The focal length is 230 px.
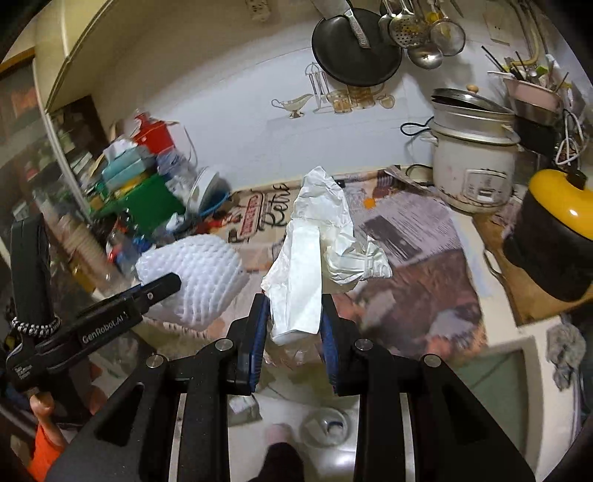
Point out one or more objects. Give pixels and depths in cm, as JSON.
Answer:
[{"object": "crumpled white plastic bag", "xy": [315, 251], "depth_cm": 12.2}, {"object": "rice cooker", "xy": [473, 163], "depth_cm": 34.2}]

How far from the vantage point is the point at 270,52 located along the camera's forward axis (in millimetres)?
487

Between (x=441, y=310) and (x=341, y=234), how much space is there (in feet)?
0.93

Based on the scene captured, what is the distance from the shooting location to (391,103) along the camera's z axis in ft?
1.68

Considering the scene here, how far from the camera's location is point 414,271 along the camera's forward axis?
372mm

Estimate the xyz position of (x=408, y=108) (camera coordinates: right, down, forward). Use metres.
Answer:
(0.342, -0.392, 0.503)

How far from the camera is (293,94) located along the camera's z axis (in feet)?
1.87

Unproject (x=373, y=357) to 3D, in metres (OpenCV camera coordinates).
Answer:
(0.028, 0.038, 0.066)

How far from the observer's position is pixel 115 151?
611 millimetres

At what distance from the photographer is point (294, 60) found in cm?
49.6

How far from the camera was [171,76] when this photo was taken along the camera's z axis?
0.57 m

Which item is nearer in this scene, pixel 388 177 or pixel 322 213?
pixel 322 213

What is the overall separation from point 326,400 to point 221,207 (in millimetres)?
790

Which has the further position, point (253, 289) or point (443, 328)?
point (253, 289)

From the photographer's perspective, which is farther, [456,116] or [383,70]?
[383,70]

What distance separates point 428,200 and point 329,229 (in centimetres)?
52.8

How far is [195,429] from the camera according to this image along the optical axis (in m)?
0.04

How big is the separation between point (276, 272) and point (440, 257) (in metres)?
0.39
